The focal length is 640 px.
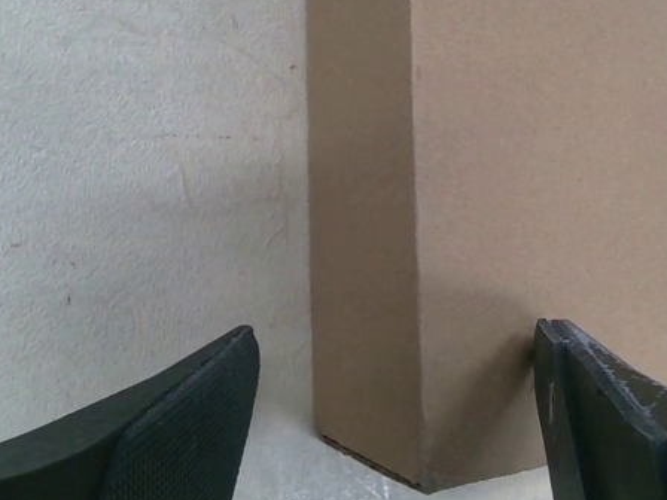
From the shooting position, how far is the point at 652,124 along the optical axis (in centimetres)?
16.6

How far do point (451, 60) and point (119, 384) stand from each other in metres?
0.115

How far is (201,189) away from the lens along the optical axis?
182 mm

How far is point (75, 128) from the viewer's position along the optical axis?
0.560 ft

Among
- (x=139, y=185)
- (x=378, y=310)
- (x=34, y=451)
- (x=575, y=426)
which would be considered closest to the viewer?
(x=34, y=451)

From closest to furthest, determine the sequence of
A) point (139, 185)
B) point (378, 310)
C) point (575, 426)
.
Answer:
point (575, 426) → point (378, 310) → point (139, 185)

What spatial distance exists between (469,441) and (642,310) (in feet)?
0.207

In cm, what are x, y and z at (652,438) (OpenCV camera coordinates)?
(4.2, 2.5, 7.9)

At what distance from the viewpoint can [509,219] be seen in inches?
5.85

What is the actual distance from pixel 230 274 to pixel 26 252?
48mm

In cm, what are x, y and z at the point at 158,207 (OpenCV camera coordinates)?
(-4.5, -1.1, 17.8)

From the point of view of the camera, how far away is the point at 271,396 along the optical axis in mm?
186

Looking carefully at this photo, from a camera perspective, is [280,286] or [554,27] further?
[280,286]

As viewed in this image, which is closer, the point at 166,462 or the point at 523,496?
the point at 166,462

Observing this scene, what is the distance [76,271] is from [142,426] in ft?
0.276

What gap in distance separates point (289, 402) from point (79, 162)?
3.33 inches

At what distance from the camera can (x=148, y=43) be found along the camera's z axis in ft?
0.586

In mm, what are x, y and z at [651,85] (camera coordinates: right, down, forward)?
(89, -46, 167)

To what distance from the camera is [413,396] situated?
13.8 cm

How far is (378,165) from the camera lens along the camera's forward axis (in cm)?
15.5

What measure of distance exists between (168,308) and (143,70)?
0.063m

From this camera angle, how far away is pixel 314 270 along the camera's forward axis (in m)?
0.190

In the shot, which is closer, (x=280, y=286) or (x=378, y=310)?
(x=378, y=310)
